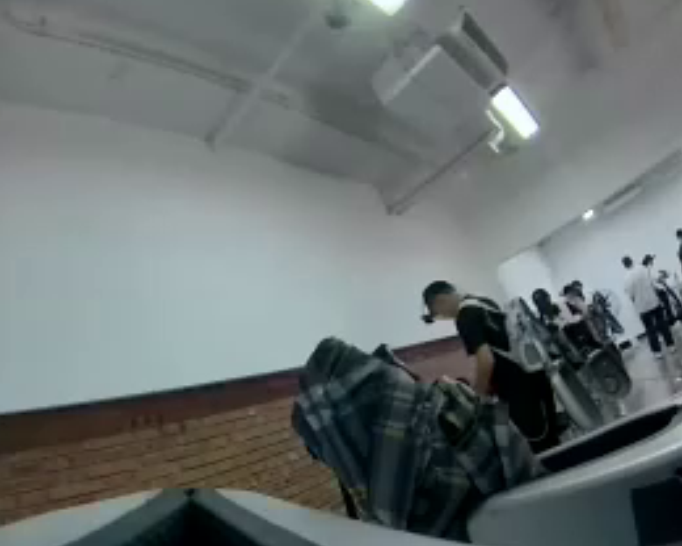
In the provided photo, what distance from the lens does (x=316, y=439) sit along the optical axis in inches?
6.91

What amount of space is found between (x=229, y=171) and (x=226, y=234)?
0.607 metres

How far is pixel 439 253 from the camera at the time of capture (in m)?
4.957

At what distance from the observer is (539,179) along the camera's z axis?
5.159 m

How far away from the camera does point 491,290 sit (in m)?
5.596

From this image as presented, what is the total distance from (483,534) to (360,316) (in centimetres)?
287.8

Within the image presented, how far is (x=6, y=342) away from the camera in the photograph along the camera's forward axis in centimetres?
110.1

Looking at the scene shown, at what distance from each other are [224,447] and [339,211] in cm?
235.0

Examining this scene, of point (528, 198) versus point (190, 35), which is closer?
point (190, 35)

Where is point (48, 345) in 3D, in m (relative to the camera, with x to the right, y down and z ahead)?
(-1.120, 0.285, 1.233)

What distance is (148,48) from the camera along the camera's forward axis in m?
1.901

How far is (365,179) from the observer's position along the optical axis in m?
4.319

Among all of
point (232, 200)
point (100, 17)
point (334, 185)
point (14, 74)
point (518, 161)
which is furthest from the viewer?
point (518, 161)

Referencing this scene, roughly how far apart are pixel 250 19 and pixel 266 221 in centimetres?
130.9

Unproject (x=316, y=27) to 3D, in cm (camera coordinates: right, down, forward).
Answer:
(-6.9, -159.2, 243.6)

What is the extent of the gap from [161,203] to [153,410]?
117.5 cm

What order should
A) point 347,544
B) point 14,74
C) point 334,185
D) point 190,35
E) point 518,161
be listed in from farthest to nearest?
point 518,161 > point 334,185 > point 190,35 > point 14,74 > point 347,544

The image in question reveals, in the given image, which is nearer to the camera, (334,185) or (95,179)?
(95,179)

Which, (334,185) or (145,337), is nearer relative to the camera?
(145,337)

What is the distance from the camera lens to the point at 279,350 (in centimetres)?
221.2

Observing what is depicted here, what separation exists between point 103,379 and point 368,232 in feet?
9.282

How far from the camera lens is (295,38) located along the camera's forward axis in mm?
2364

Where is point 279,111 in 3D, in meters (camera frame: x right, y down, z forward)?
(-0.407, -1.215, 2.887)
